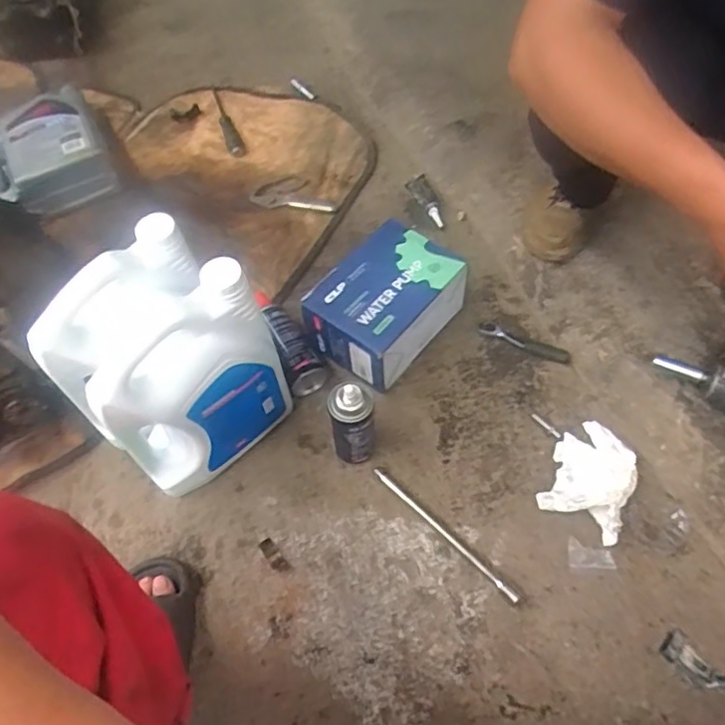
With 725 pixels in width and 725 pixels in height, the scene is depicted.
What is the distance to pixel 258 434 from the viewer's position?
0.861 m

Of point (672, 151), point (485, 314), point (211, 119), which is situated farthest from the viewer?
point (211, 119)

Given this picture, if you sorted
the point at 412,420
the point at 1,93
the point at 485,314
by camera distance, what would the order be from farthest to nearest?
the point at 1,93
the point at 485,314
the point at 412,420

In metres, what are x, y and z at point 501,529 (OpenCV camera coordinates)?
(0.186, 0.224, 0.805)

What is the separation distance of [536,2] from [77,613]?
621mm

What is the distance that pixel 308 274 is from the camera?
40.95 inches

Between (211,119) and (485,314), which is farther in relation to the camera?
(211,119)

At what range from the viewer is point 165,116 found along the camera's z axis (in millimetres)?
1290

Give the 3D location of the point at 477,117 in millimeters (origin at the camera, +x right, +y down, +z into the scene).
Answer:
(218, -466, 1140)

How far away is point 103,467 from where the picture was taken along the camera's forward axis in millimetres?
904

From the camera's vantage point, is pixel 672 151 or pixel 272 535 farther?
pixel 272 535

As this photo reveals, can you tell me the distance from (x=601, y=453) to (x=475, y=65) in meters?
0.801

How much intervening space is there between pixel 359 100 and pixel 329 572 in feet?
3.105

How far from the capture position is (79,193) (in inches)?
46.56

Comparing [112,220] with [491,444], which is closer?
[491,444]

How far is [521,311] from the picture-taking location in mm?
984

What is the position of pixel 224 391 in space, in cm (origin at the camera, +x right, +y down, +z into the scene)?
(-17.1, 3.6, 74.5)

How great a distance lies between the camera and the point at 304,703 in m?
0.711

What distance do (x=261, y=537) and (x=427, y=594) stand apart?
0.772 feet

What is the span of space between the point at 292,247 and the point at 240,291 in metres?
0.405

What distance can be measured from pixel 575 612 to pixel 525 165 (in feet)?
2.411

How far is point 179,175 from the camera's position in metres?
1.223

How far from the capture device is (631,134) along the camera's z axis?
52.8 cm
